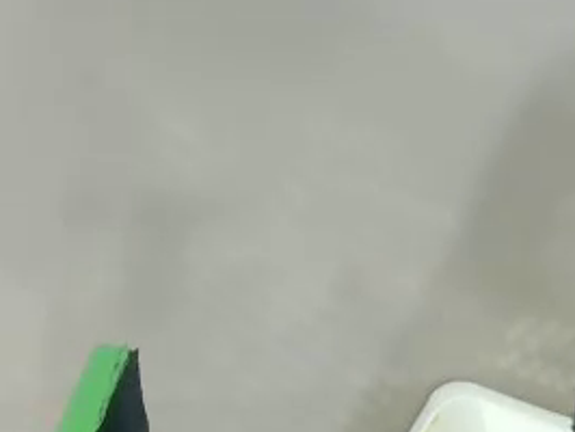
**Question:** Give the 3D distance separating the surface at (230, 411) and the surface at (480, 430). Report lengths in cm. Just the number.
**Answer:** 12.3

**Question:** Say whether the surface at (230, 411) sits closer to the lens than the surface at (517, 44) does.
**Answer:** no

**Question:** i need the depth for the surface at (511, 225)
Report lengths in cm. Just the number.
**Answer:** 33.5

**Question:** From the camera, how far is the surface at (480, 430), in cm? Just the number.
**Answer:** 33.4

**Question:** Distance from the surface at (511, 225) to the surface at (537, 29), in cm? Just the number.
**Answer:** 8.7

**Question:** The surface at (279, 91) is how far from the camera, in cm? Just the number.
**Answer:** 31.9

